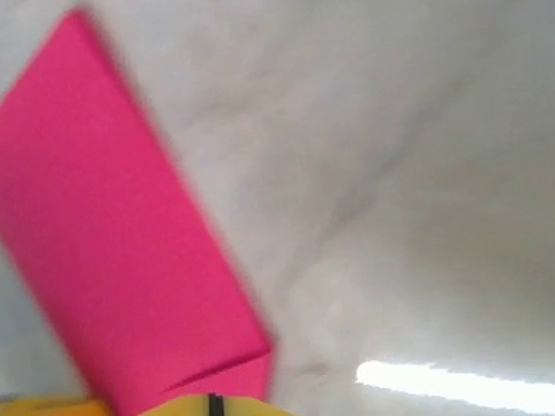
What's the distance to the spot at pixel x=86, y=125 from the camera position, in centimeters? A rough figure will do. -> around 15cm
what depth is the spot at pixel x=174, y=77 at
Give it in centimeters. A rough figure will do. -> around 13cm
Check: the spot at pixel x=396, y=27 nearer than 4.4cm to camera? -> no
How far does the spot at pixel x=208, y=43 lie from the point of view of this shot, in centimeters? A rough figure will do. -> around 12cm
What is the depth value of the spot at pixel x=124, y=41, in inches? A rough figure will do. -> around 5in
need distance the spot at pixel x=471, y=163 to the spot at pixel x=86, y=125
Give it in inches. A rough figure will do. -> around 4in
